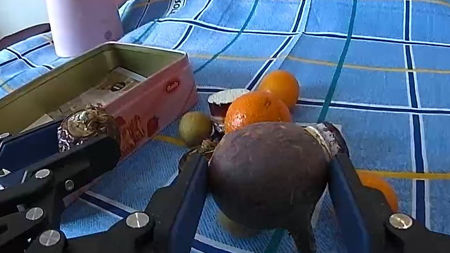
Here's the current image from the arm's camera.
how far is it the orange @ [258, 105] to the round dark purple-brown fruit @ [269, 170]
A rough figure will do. Roughly 9 centimetres.
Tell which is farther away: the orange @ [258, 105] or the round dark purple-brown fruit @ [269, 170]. The orange.
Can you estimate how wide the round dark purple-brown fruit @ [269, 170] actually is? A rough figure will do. Roughly 4 centimetres.
